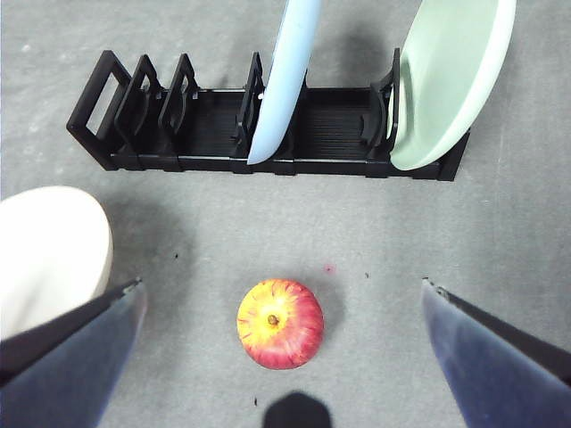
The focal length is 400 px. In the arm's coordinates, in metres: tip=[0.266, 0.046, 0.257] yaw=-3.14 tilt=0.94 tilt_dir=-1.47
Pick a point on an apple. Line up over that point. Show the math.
Apple: at (278, 324)
Spot straight below the gripper: (327, 396)
Offset right in the image ≈ -0.033 m
Offset up in the image ≈ 0.044 m
Image right, in the arm's axes = (cos(yaw), sin(yaw)) = (cos(-3.14), sin(-3.14)) = (-1.000, -0.002)
Image up, in the arm's axes = (-sin(yaw), cos(yaw)) = (0.002, -1.000)
Move = offset right × image right + offset up × image up = -0.033 × (-1.000, -0.002) + 0.044 × (0.002, -1.000) = (0.033, -0.044) m
Target = tip + move = (0.266, 0.046) + (0.033, -0.044) = (0.299, 0.002) m
Length of the move = √(0.033² + (-0.044)²) = 0.055 m
Already lined up (within 0.02 m)? 0.055 ≥ 0.02, so no
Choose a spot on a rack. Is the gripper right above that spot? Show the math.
Rack: at (215, 134)
Spot straight below the gripper: (327, 396)
Offset right in the image ≈ -0.123 m
Offset up in the image ≈ 0.286 m
Image right, in the arm's axes = (cos(yaw), sin(yaw)) = (cos(-3.14), sin(-3.14)) = (-1.000, -0.002)
Image up, in the arm's axes = (-sin(yaw), cos(yaw)) = (0.002, -1.000)
Move = offset right × image right + offset up × image up = -0.123 × (-1.000, -0.002) + 0.286 × (0.002, -1.000) = (0.124, -0.286) m
Target = tip + move = (0.266, 0.046) + (0.124, -0.286) = (0.390, -0.240) m
Length of the move = √(0.124² + (-0.286)²) = 0.312 m
Lined up (within 0.02 m)? 0.312 ≥ 0.02, so no
